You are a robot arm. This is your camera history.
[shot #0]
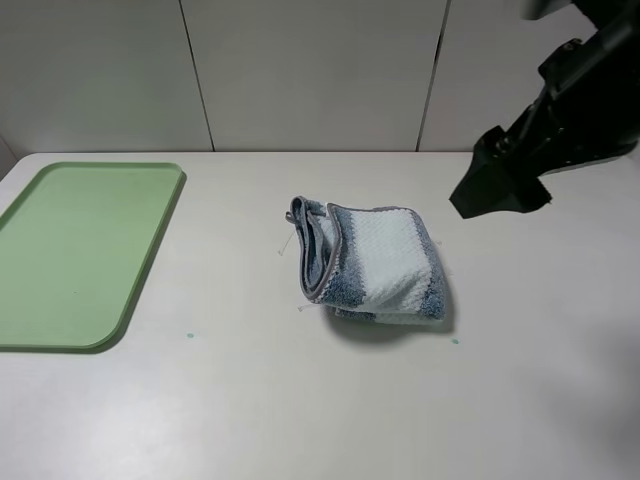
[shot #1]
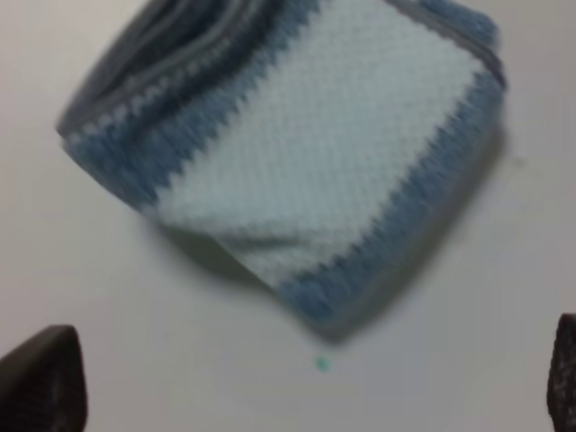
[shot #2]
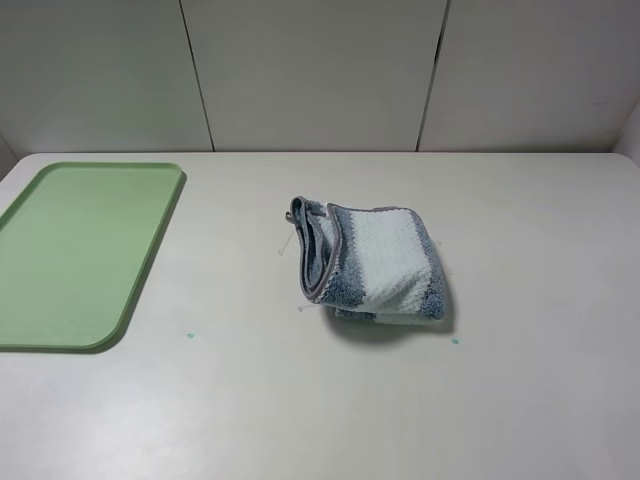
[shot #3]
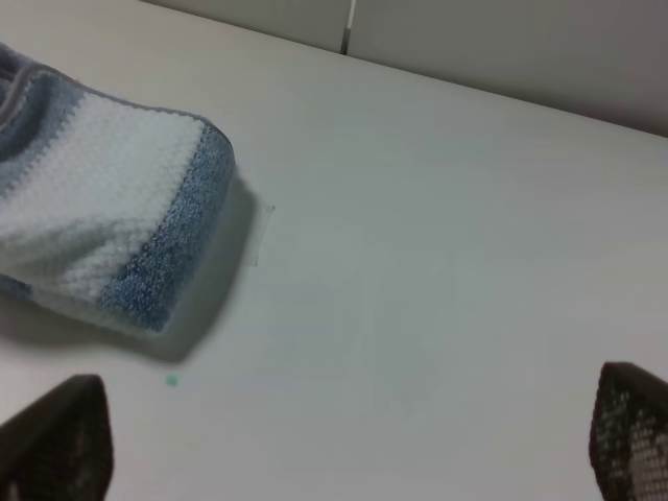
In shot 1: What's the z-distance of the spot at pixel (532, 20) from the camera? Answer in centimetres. The depth is 38.0 cm.
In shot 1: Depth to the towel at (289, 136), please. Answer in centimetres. I'd say 30.5 cm.
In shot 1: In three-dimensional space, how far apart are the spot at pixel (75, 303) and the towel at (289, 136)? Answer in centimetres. About 16.6 cm, straight-line.
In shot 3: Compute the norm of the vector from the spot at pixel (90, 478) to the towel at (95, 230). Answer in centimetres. Around 29.0 cm, point to point.
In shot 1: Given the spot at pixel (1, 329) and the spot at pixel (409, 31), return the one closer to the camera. It's the spot at pixel (409, 31).
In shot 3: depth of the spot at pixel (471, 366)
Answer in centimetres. I'd say 44.5 cm.
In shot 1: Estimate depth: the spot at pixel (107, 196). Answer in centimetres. Close to 37.0 cm.
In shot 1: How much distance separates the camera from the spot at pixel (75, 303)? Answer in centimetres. 36.5 cm.
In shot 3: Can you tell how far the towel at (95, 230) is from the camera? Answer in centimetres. Estimated at 38.3 cm.
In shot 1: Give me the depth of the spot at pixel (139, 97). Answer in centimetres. Around 27.7 cm.
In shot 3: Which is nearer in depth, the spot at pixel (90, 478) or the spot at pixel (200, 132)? Should be the spot at pixel (90, 478).
